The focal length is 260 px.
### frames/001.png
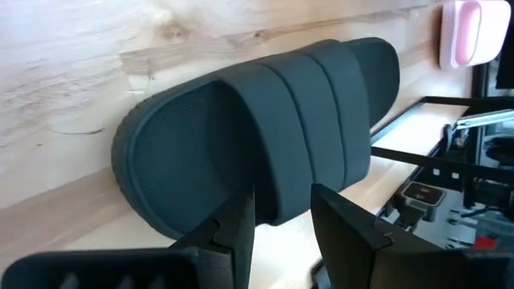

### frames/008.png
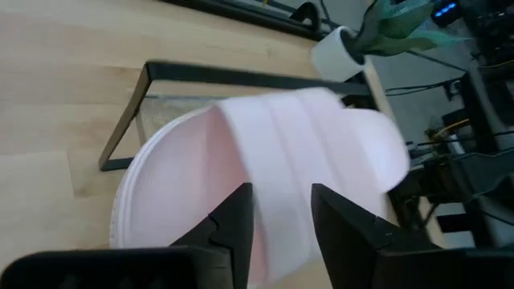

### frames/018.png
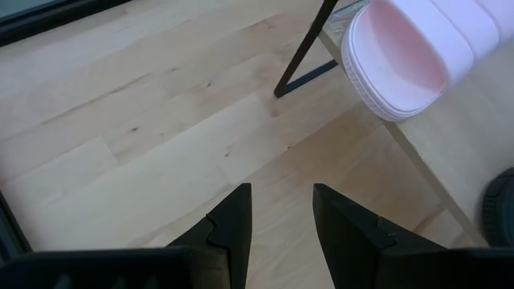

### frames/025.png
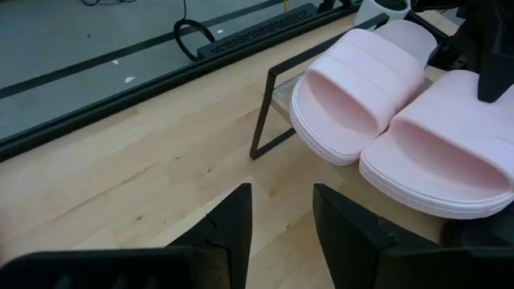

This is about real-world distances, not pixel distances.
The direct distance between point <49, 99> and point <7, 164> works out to 1318 millimeters.
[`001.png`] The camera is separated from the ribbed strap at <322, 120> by 133 millimeters.
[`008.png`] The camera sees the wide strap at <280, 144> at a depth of 122 millimeters.
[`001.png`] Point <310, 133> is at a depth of 131 millimeters.
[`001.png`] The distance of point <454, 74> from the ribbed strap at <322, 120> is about 527 millimeters.
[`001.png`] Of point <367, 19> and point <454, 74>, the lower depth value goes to point <367, 19>.
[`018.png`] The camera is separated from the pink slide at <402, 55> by 205 millimeters.
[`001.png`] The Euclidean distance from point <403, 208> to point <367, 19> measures 238 millimeters.
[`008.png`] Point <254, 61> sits 443 millimeters from the camera.
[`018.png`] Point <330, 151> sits 366 millimeters from the camera.
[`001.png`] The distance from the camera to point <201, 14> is 141 millimeters.
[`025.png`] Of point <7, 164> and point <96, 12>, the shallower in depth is point <7, 164>.
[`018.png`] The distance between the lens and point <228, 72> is 367 millimeters.
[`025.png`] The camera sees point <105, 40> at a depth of 1642 millimeters.
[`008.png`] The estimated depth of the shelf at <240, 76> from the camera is 150 millimeters.
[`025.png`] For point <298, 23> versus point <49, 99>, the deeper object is point <49, 99>.
